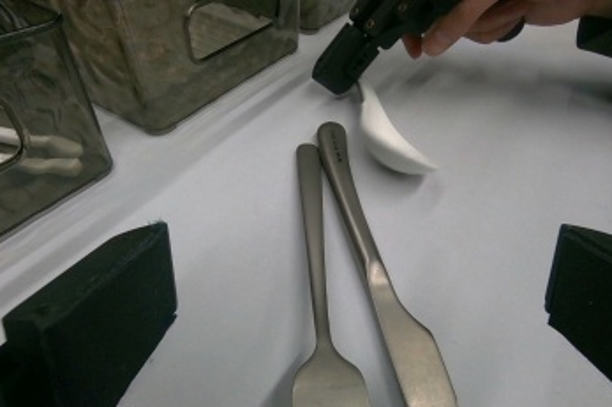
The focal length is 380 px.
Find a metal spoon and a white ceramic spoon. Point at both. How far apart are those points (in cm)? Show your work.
Metal spoon: at (330, 392), depth ≈ 13.1 cm
White ceramic spoon: at (392, 150), depth ≈ 20.8 cm
Difference in the image plane ≈ 10.1 cm
Depth difference = 20.8 - 13.1 = 7.7 cm
Straight-line distance = √(difference in the image plane² + depth difference²) = √(10.1² + 7.7²) = 12.7 cm
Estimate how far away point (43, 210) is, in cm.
18.0
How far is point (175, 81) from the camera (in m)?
0.215
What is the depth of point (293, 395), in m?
0.129
